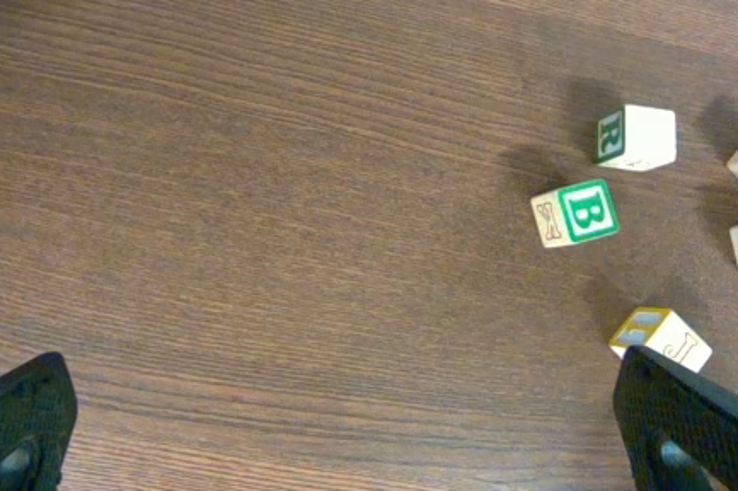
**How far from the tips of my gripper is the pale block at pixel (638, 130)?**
roughly 0.274 meters

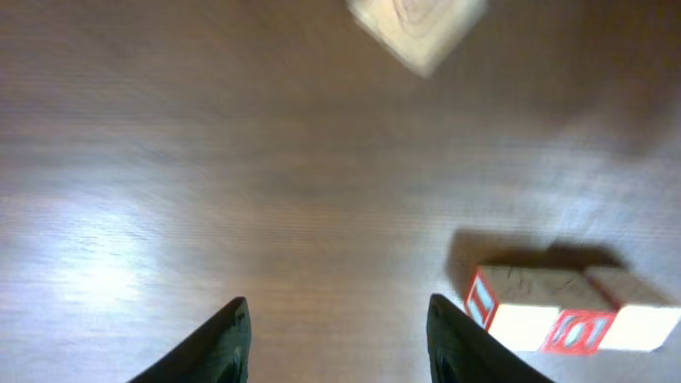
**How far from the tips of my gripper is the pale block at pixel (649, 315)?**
roughly 0.173 meters

